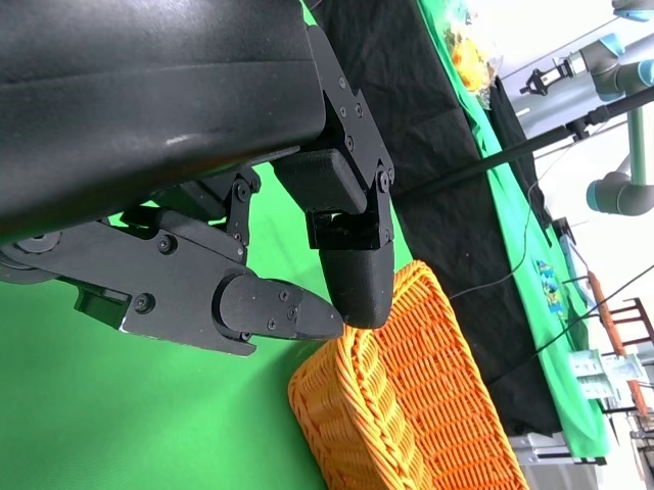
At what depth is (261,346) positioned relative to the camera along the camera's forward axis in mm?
292

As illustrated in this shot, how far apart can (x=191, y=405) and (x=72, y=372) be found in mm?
69

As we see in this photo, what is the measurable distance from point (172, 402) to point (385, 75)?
0.745m

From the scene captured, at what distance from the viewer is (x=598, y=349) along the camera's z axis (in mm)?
825

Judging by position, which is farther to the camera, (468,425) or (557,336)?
(557,336)

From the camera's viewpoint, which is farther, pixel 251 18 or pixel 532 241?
pixel 532 241

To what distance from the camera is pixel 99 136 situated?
0.168 ft

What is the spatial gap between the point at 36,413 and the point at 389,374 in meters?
0.293

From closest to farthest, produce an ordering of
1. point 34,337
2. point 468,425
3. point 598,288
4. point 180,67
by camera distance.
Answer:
point 180,67
point 34,337
point 468,425
point 598,288

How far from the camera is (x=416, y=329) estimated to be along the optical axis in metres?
0.387

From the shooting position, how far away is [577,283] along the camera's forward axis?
1224mm

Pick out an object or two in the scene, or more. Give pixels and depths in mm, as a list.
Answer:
- basket (409, 407): 394 mm

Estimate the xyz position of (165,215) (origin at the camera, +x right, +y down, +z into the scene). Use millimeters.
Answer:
(-36, -6, 85)

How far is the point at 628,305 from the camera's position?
39.74 inches

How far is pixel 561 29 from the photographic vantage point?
1.353 m

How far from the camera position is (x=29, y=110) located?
4.6 centimetres

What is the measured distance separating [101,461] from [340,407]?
0.421 ft

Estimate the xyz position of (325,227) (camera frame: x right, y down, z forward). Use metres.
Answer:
(-0.003, -0.006, 0.133)
